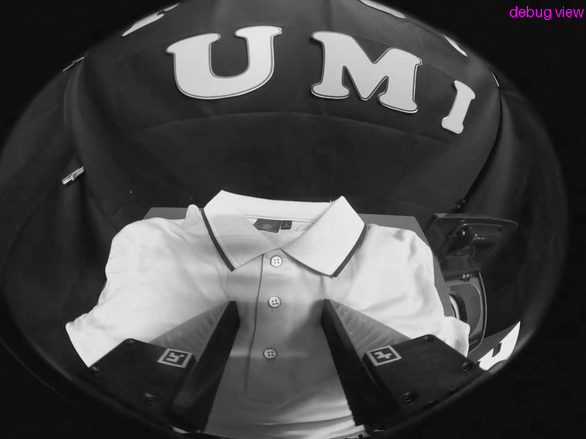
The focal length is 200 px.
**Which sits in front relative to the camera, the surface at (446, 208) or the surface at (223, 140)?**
the surface at (223, 140)

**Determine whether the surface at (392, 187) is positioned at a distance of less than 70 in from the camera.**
yes

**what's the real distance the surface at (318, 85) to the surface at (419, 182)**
24.9 in

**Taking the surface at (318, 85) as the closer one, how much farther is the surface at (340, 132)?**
5.4 in

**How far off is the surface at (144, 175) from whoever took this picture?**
23.4 in

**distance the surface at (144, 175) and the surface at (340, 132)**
29.6 in

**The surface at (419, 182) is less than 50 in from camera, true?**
yes

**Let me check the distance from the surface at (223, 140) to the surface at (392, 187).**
27.5 in

